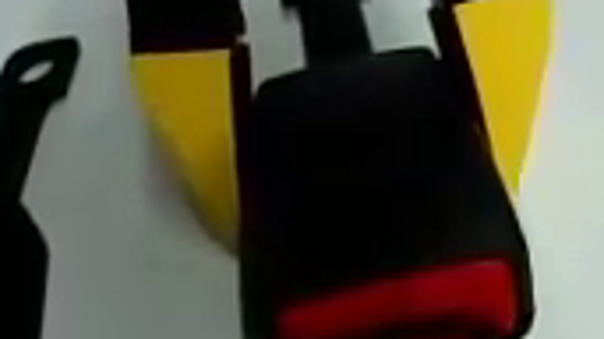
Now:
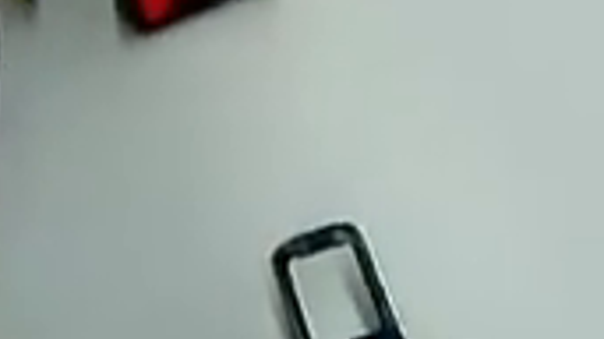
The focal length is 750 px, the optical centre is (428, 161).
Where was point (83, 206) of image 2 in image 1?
out of view
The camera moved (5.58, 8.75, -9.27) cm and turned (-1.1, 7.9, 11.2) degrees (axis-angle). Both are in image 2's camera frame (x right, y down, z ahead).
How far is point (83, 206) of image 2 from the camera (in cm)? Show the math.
Same point in image 1: out of view, so can't triangulate
Depth ≈ 19.5 cm
